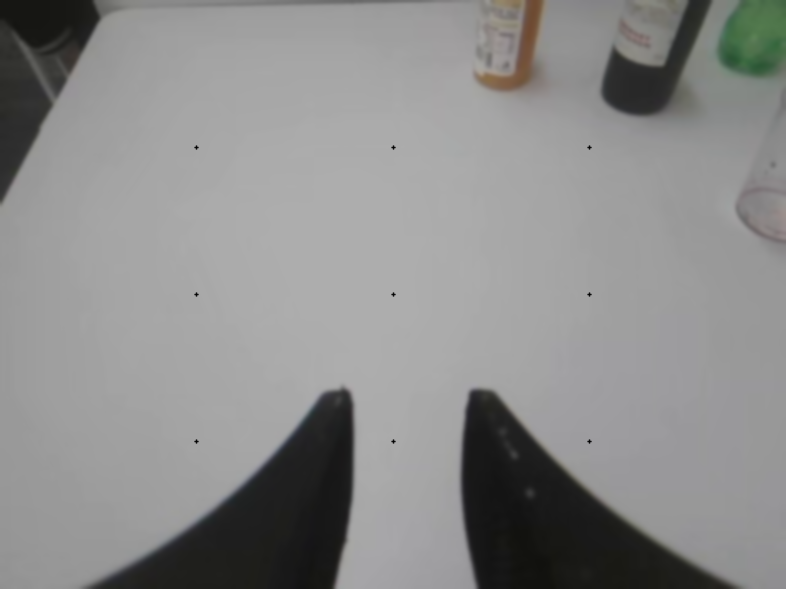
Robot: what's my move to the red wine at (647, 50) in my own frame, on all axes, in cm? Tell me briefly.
Estimate: 19 centimetres to the right, 7 centimetres up and 40 centimetres forward.
